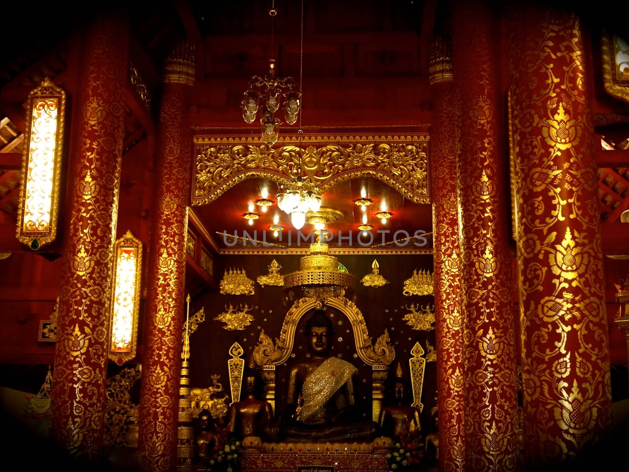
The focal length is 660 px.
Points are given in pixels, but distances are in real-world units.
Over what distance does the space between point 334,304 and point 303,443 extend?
2486mm

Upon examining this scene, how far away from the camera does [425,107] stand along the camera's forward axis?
711 centimetres

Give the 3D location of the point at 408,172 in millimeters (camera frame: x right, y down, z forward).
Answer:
(988, -666, 6987)

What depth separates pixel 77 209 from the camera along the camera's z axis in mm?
4884

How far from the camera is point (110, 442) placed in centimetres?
776

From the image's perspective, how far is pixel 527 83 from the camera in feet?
10.1

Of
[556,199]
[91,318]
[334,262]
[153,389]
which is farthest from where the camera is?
[334,262]

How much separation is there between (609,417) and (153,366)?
15.6ft

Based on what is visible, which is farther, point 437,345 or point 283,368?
point 283,368

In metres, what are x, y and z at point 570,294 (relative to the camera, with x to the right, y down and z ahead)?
(1.07, 0.25, 2.76)

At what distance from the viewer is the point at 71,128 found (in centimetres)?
516

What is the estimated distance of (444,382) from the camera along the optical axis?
21.1 feet

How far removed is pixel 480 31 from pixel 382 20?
7.04 feet

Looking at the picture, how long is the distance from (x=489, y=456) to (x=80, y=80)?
4163 mm

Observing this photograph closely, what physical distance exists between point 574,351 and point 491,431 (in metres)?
1.92

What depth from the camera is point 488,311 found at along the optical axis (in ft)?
15.4

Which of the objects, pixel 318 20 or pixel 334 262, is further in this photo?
pixel 334 262

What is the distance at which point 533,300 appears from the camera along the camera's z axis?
2.85 m

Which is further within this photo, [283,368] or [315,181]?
[283,368]

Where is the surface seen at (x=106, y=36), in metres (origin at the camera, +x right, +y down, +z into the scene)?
(-1.67, -1.59, 5.34)

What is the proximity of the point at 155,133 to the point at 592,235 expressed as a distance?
542 centimetres

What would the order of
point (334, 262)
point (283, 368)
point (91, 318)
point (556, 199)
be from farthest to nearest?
1. point (283, 368)
2. point (334, 262)
3. point (91, 318)
4. point (556, 199)

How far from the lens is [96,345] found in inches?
185
